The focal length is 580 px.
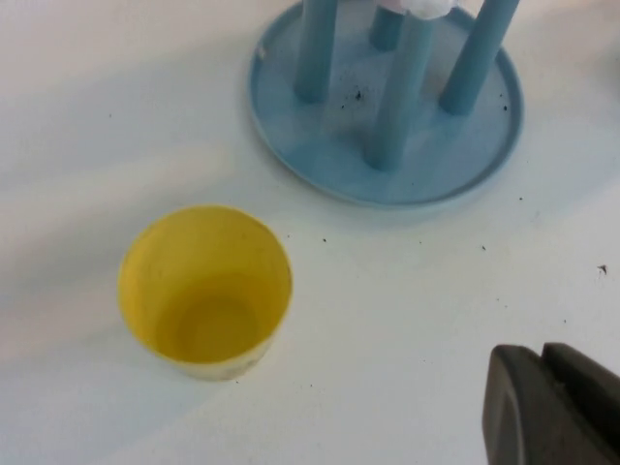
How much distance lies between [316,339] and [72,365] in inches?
5.56

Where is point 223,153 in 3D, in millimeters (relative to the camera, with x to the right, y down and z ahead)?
(-57, -60, 404)

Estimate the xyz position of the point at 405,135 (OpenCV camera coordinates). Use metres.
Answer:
(0.065, -0.068, 0.381)

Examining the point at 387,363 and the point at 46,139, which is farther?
the point at 46,139

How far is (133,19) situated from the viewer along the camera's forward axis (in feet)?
1.493

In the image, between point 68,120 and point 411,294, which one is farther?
point 68,120

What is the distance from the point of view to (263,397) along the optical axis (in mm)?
328

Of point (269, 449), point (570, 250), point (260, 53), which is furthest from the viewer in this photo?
point (260, 53)

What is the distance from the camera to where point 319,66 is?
1.312ft

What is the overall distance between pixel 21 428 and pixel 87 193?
151 millimetres

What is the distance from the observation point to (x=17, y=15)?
45.2cm

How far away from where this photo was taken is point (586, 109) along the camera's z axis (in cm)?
42.4

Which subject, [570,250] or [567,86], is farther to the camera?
[567,86]

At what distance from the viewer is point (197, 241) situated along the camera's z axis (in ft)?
0.991

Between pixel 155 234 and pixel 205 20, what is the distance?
240mm

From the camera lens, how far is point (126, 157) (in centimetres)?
40.2

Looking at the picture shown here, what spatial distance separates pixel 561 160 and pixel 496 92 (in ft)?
0.223

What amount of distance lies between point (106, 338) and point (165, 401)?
5.3cm

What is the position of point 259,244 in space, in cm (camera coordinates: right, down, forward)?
(-2.4, 0.2, 29.4)

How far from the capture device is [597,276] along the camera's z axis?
36.7 centimetres

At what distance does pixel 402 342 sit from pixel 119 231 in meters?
0.192

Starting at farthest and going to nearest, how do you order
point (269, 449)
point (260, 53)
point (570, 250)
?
point (260, 53) → point (570, 250) → point (269, 449)

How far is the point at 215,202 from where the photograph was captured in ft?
1.271
